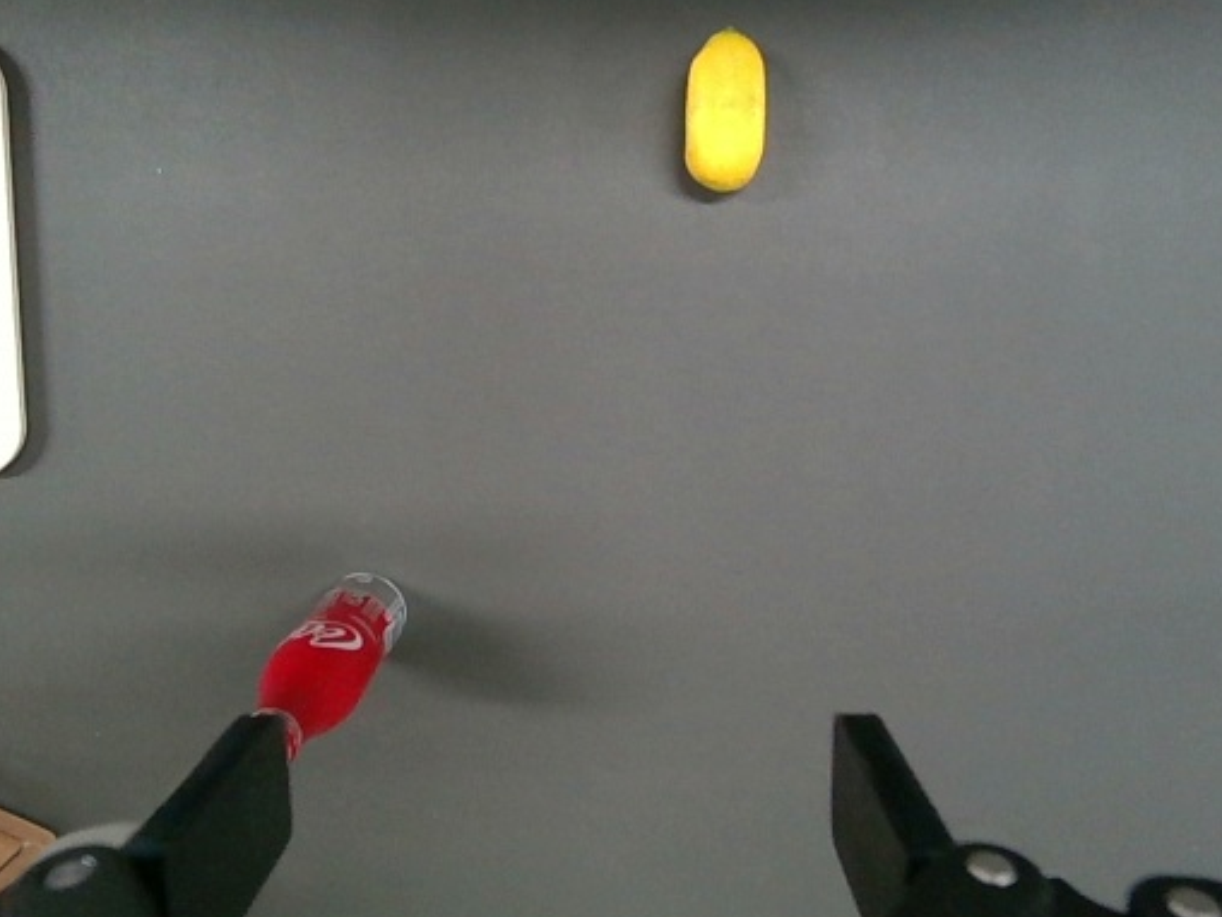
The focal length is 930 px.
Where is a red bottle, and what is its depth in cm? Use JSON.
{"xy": [316, 677], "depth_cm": 47.1}
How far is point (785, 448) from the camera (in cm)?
58.8
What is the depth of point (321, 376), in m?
0.579
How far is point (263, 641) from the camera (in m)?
0.604
